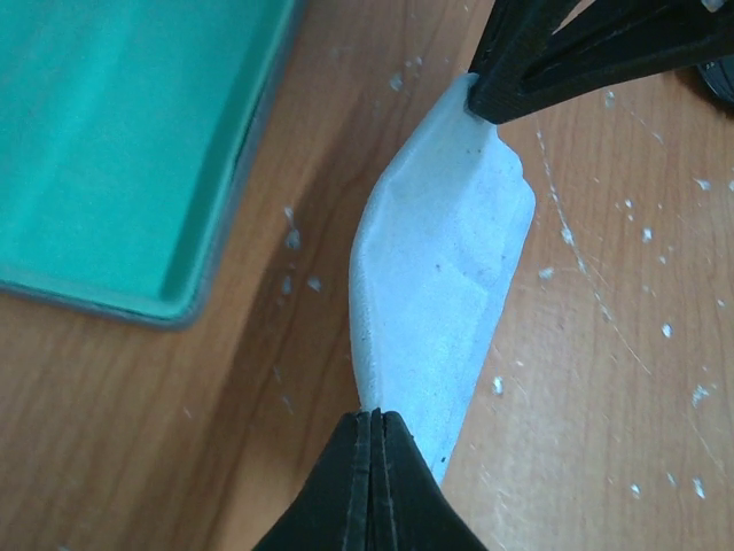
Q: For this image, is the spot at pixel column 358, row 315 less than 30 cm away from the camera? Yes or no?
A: yes
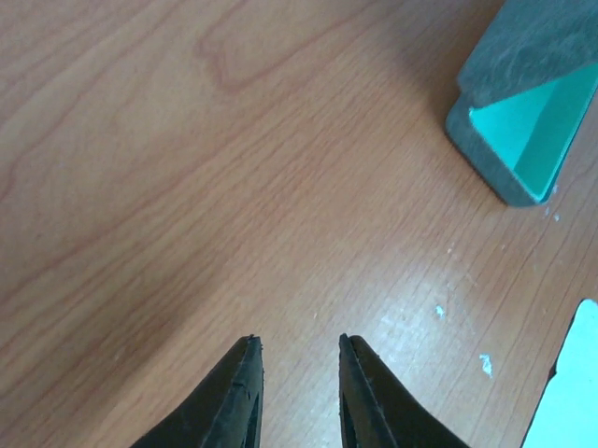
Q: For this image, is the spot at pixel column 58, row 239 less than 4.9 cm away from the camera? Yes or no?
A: no
